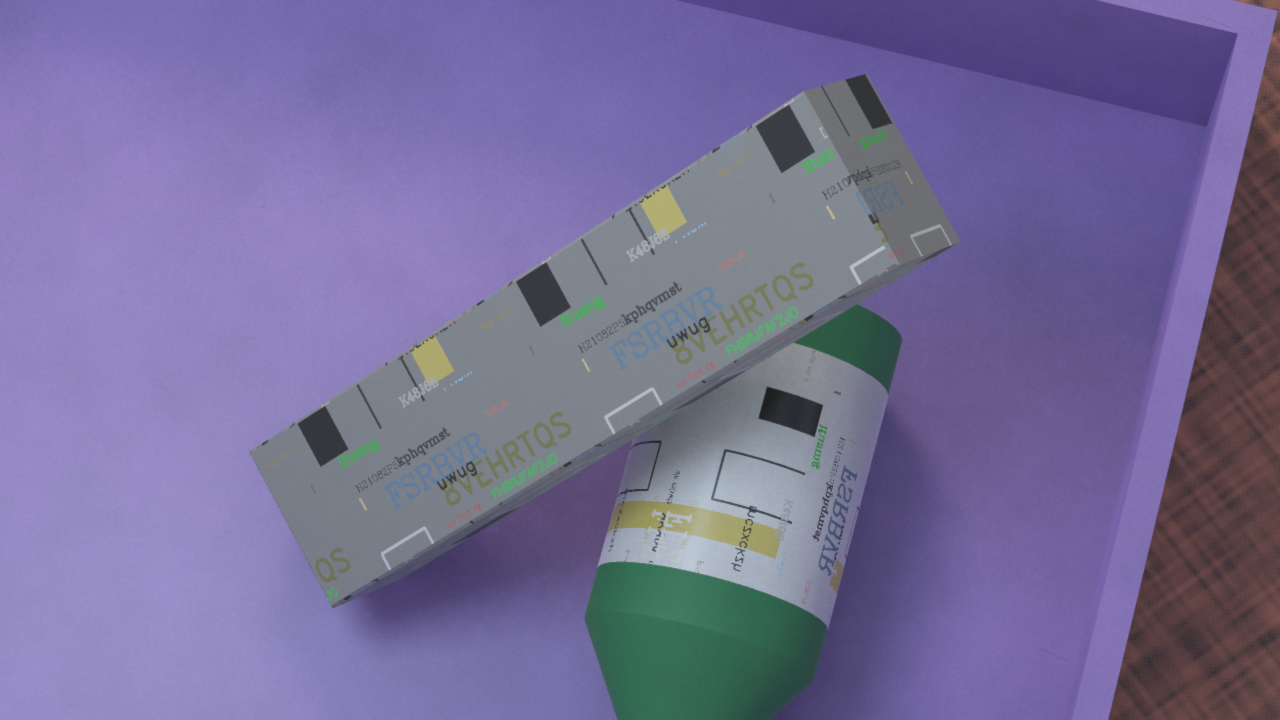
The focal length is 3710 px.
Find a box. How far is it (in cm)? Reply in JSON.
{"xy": [607, 338], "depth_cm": 87.8}
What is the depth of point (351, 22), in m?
1.00
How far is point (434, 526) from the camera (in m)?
0.91
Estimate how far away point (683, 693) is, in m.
0.90
